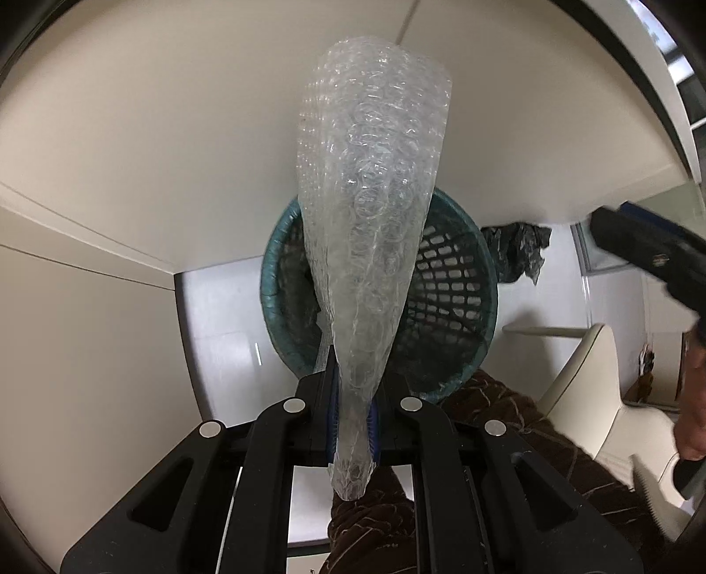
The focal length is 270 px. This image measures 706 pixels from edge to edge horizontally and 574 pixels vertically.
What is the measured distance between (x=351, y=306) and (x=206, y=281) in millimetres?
769

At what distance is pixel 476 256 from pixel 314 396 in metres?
0.315

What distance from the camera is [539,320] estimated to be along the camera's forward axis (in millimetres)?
928

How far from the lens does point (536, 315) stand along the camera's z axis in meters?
0.926

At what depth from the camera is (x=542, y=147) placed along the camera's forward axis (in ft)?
0.921

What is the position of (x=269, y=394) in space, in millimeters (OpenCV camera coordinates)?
(-240, 310, 743)

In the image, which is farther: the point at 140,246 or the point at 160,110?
the point at 140,246

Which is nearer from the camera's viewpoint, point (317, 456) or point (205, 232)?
point (317, 456)

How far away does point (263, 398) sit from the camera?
2.423 feet

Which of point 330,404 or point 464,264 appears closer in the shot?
point 330,404

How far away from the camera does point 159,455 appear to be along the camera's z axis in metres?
0.375

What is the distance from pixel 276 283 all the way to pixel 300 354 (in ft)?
0.238

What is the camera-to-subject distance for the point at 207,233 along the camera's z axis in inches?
16.66

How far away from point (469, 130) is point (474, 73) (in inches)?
3.97

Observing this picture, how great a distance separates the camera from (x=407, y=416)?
70 millimetres

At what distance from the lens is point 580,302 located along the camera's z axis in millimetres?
998

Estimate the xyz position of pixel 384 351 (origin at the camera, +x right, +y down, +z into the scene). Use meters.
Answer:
(0.011, 0.020, 0.087)

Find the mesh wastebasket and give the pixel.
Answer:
[446,283]
